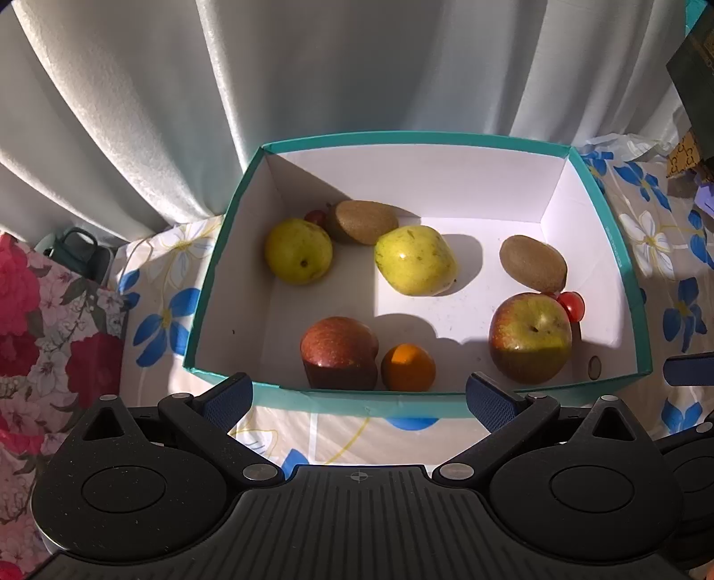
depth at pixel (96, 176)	29.1 cm
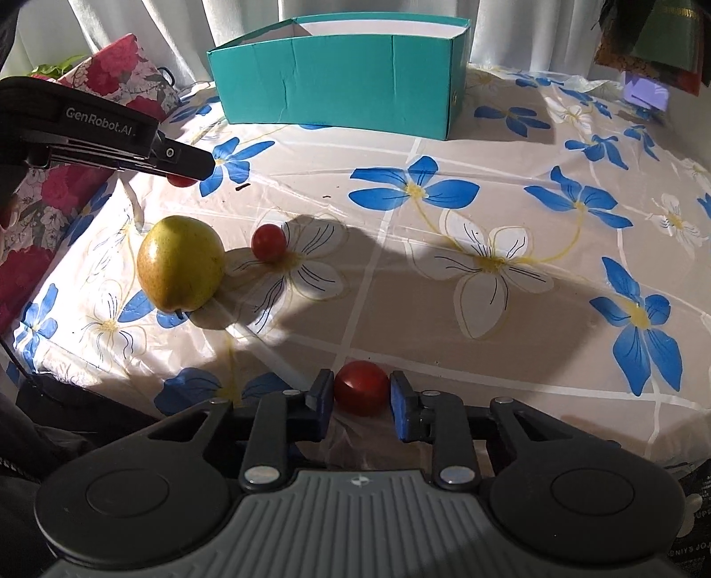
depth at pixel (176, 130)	39.5 cm
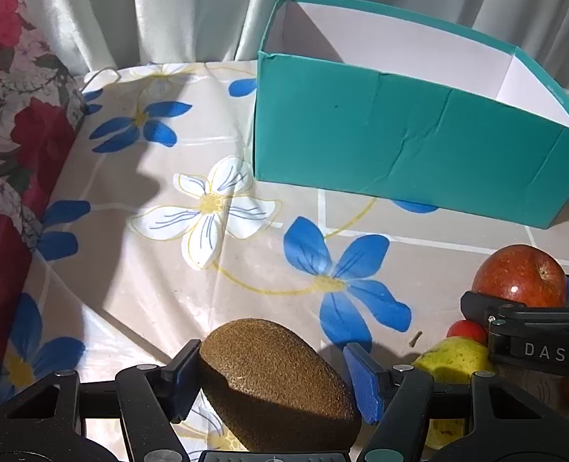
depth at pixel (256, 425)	11.2 cm
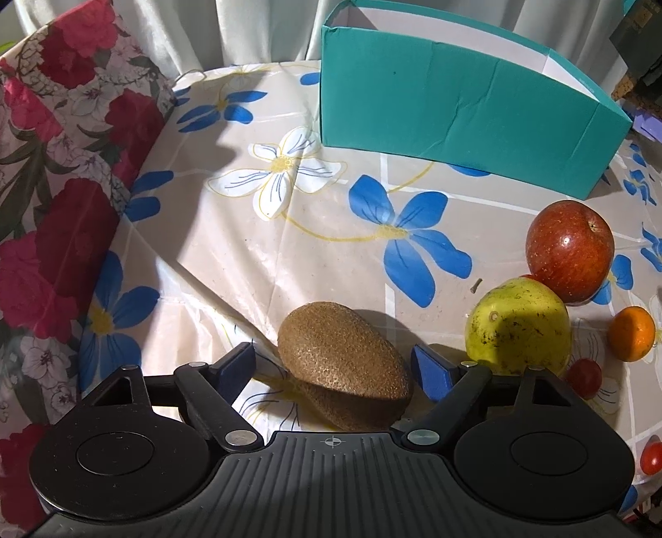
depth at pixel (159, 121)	27.5 cm
